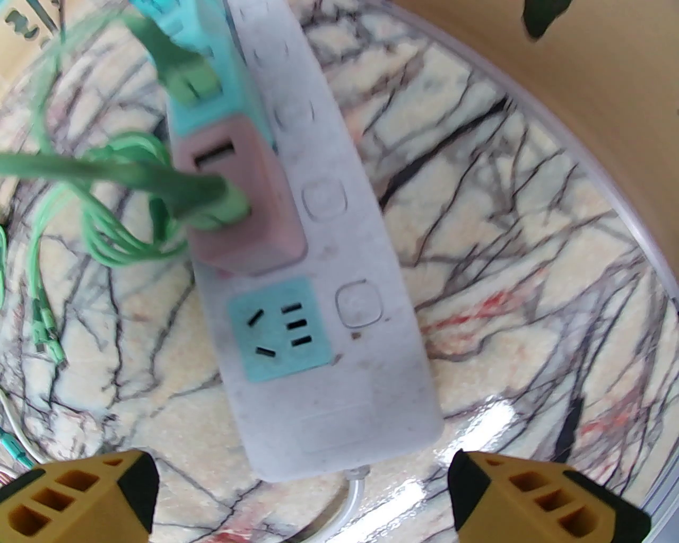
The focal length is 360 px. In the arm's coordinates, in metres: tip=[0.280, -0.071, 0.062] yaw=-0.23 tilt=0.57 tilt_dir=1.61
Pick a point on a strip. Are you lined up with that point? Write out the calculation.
Strip: pixel (371, 371)
Where the gripper would land: (330, 414)
Gap right in the image ~ 0.015 m
Gap up in the image ~ 0.017 m
Image right, in the arm's axes = (cos(yaw), sin(yaw)) = (cos(-0.23), sin(-0.23)) = (0.974, -0.228)
Image up, in the arm's axes = (-sin(yaw), cos(yaw)) = (0.228, 0.974)
Move = gap right * image right + gap up * image up = 0.015 * (0.974, -0.228) + 0.017 * (0.228, 0.974) = (0.018, 0.013) m
New position = tip + move = (0.280, -0.071) + (0.018, 0.013) = (0.298, -0.058) m
Distance to move = sqrt(0.018**2 + 0.013**2) = 0.022 m
Lined up (within 0.02 m)? 0.022 >= 0.02, so no
